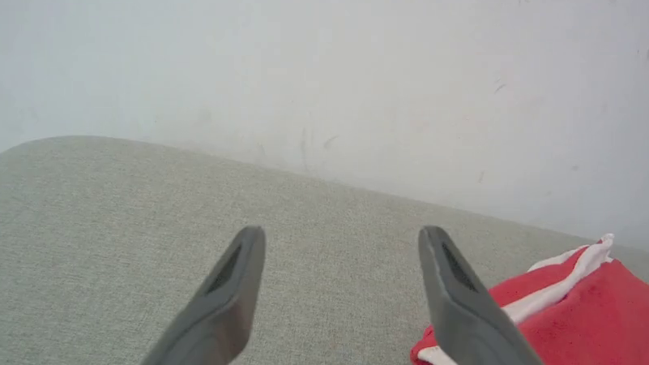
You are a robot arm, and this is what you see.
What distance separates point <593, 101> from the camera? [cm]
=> 50.3
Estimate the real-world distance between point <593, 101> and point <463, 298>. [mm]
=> 554
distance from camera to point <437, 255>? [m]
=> 0.089
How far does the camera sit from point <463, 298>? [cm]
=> 7.6
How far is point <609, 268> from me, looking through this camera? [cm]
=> 36.3
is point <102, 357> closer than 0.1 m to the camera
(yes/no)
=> No.
